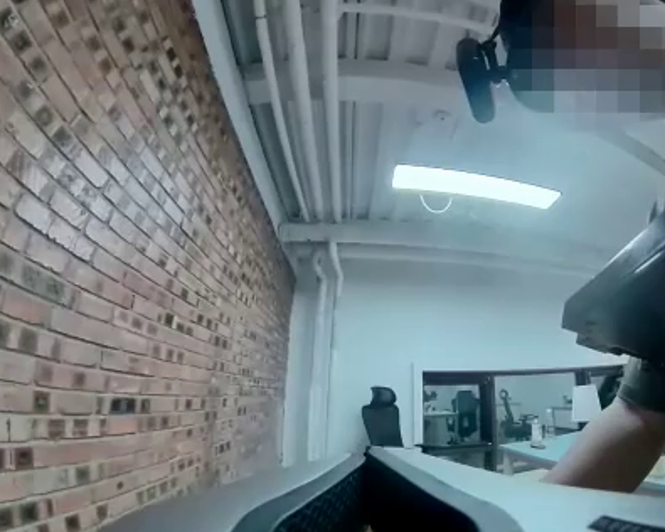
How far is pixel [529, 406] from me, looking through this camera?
1.880 m.
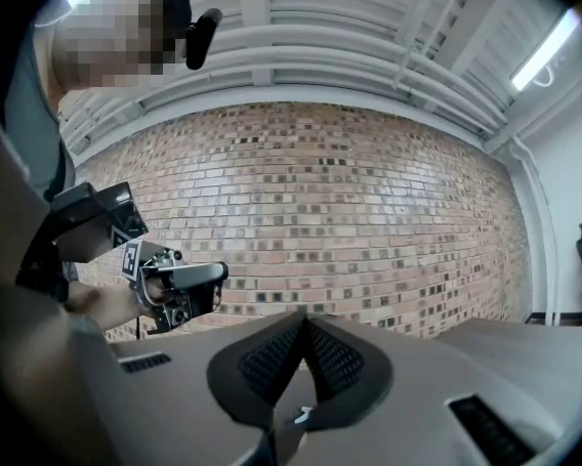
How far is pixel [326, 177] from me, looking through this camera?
0.813 m.
